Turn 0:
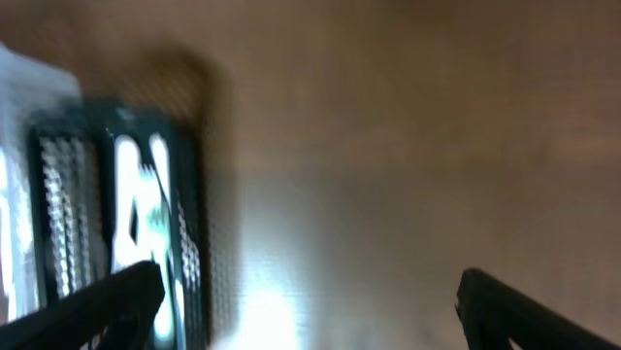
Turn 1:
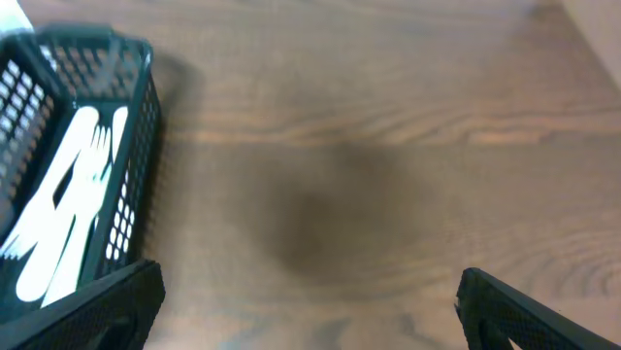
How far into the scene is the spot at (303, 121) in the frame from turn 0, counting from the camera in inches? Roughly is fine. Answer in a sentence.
That's 13 in.
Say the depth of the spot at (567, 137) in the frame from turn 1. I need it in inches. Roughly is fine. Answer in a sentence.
It's 16 in away.
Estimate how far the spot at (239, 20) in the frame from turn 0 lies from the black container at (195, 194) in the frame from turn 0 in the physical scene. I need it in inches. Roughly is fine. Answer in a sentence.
The distance is about 7 in.
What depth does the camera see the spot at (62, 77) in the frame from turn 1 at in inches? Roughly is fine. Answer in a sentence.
I'd estimate 12 in.
